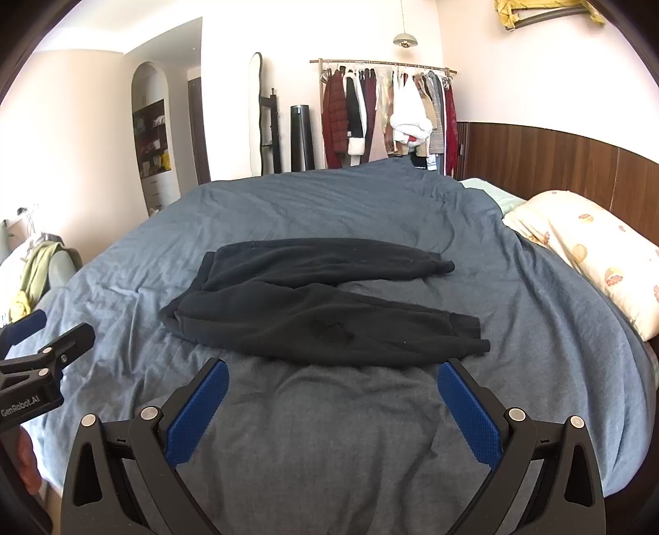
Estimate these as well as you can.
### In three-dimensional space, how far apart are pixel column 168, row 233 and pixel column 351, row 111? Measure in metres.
1.25

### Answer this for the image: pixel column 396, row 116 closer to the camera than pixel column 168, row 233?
No

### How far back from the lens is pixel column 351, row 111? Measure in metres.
1.31

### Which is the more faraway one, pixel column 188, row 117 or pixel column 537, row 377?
pixel column 188, row 117

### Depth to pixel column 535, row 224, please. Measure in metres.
0.56

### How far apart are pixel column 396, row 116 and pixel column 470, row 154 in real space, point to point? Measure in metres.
0.55

